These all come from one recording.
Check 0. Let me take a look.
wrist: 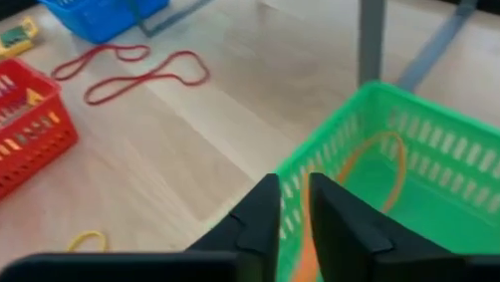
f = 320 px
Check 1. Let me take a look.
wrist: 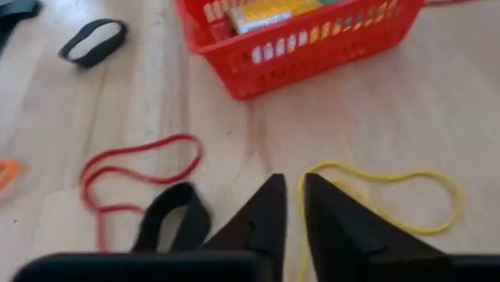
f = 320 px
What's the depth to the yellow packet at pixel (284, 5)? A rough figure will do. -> 242 mm.
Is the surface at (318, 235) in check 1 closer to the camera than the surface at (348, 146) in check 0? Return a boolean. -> True
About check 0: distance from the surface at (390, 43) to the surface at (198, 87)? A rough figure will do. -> 198 mm.
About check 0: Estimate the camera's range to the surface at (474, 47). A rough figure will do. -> 286 mm.
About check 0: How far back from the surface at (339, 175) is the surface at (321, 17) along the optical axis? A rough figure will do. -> 158 mm.
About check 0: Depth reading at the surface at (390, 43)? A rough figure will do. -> 314 mm.
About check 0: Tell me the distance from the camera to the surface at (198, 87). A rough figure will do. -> 325 mm.
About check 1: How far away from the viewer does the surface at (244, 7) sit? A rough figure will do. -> 249 mm.
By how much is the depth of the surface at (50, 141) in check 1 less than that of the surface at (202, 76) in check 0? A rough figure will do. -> 107 mm.
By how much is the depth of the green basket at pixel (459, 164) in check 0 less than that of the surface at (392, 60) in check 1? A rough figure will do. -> 29 mm.
